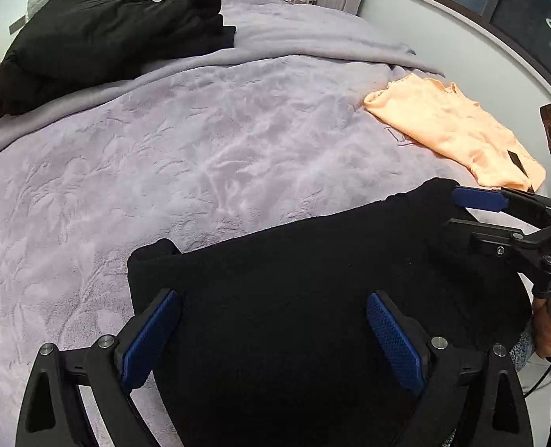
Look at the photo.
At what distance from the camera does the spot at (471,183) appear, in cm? Approximately 23.4 centimetres.
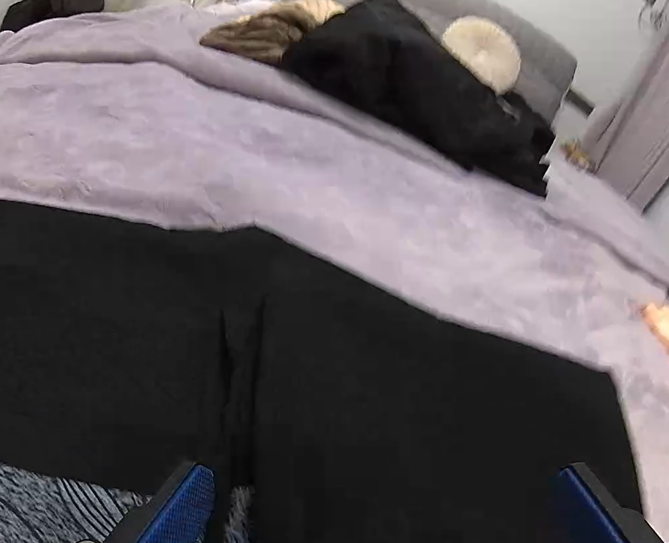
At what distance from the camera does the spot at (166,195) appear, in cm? Approximately 27.3 centimetres.
